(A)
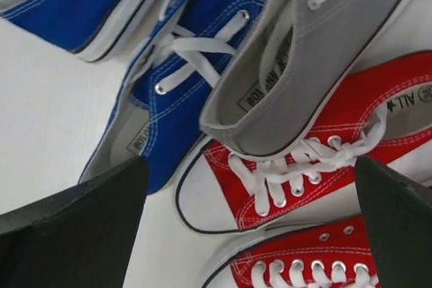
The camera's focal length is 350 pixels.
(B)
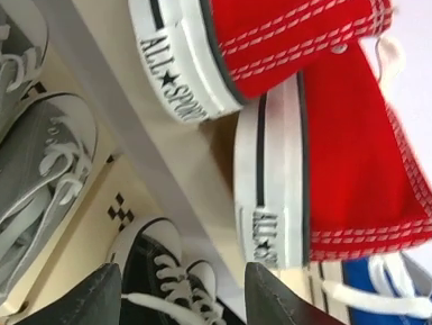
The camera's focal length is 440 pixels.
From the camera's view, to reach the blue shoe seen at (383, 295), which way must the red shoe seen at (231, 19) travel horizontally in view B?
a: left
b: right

b

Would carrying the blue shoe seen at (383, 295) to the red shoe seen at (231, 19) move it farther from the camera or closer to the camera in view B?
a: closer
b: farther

a

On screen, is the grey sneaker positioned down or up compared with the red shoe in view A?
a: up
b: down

a

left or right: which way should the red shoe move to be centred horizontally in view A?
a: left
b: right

a

